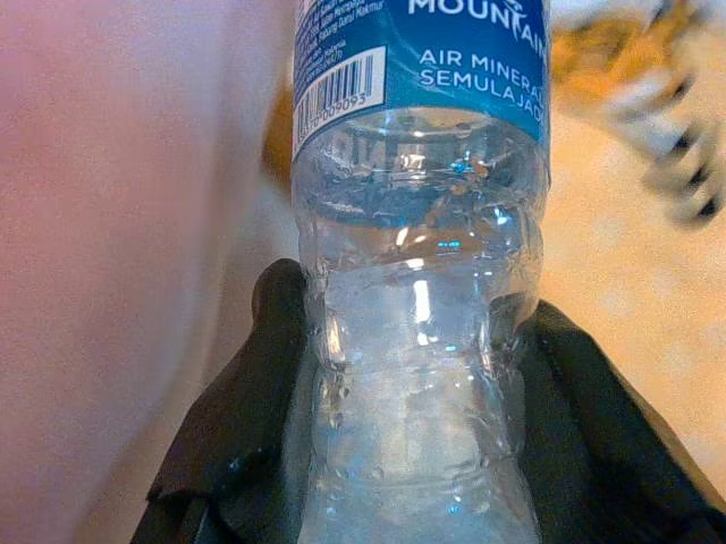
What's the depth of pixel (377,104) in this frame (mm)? 76 mm
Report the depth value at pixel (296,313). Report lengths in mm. 82 mm
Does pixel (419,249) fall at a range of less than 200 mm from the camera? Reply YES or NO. YES
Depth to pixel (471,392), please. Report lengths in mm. 78 mm
